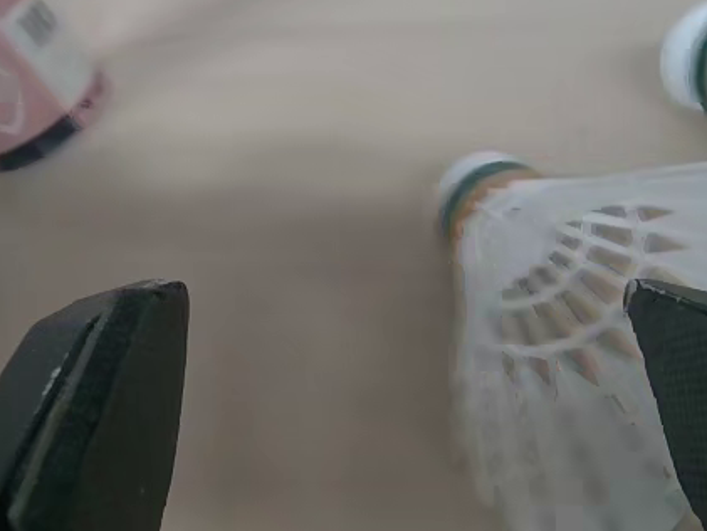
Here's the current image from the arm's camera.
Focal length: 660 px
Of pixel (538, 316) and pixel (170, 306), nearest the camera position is pixel (170, 306).
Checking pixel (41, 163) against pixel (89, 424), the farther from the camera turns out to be pixel (41, 163).
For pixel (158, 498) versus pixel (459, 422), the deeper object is pixel (459, 422).
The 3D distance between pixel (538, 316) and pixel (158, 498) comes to 0.079 m.
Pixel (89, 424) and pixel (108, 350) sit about 0.010 m from each other.
